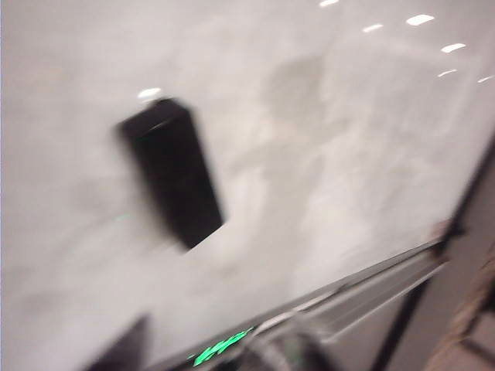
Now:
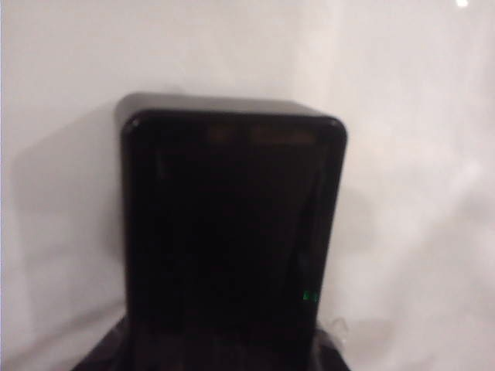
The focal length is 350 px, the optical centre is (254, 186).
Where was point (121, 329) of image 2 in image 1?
on the gripper
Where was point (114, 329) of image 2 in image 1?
on the gripper
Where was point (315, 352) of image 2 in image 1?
on the gripper
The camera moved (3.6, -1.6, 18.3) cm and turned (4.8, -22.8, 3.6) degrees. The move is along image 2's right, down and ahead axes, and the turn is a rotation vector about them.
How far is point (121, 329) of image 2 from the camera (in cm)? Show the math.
In image 1: it moves with the camera, so can't triangulate
Depth ≈ 8.5 cm
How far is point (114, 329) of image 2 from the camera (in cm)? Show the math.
In image 1: it moves with the camera, so can't triangulate
Depth ≈ 8.6 cm
